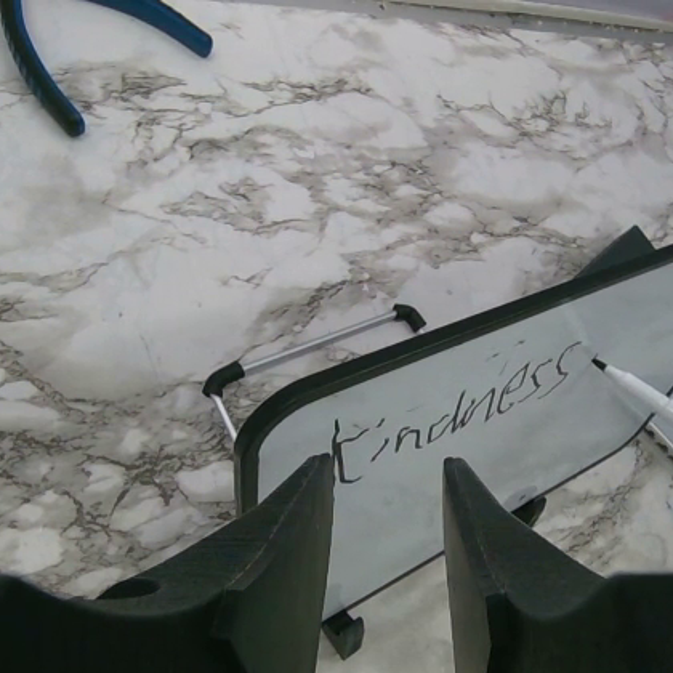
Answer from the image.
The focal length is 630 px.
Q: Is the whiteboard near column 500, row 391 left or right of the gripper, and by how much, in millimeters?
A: right by 39
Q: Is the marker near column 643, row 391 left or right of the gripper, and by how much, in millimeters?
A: right by 107
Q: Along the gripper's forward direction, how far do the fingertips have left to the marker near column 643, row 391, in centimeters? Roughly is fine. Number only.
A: 10
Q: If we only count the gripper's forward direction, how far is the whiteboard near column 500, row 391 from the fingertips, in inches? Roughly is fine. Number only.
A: 3
